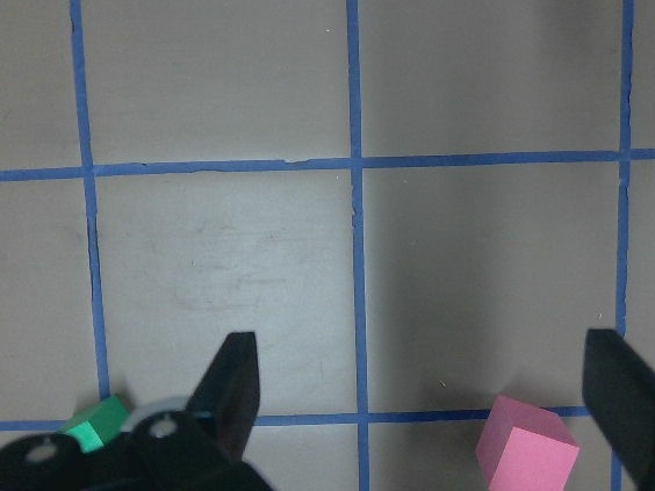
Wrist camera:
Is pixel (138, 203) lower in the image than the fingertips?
No.
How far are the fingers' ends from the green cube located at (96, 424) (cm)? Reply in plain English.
I estimate 41.5 cm.
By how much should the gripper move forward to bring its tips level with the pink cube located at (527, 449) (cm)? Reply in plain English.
About 24.9 cm, forward only.
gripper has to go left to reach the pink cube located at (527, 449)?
No
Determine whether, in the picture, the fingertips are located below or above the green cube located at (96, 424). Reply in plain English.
In the picture, the fingertips are above the green cube located at (96, 424).
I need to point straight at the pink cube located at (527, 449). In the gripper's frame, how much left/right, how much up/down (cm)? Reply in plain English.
Shift 10.3 cm to the right and 21.2 cm down.
